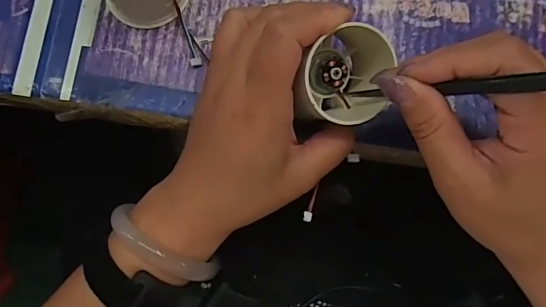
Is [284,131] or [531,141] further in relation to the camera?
[284,131]

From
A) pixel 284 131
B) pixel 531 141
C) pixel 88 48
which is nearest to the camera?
pixel 531 141

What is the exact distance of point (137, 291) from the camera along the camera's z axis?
0.810 ft

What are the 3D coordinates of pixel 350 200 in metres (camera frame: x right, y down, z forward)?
(0.059, 0.036, 0.373)

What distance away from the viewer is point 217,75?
0.24m

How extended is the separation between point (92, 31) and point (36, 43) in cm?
3.7

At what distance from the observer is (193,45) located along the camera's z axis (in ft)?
0.95

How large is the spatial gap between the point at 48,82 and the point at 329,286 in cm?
24.7

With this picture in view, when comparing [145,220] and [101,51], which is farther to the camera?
[101,51]

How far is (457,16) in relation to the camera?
12.00 inches

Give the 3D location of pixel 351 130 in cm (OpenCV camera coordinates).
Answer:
(4.3, -1.3, 26.8)

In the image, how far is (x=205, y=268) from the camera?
0.27 m

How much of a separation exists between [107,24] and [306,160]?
158 millimetres

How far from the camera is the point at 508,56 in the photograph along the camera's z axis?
0.636 ft

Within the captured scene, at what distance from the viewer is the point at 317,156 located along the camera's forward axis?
10.07 inches

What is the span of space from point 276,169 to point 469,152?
0.09 meters

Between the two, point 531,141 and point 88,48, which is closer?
point 531,141

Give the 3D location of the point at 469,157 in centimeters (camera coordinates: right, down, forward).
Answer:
(8.7, 0.2, 21.9)

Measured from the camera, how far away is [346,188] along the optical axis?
1.226 feet

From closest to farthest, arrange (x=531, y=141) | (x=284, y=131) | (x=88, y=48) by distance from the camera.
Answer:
(x=531, y=141) < (x=284, y=131) < (x=88, y=48)

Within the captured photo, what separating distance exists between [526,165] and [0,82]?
0.29 metres

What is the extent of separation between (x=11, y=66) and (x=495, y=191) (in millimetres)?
284

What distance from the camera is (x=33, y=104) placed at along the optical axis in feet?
0.92
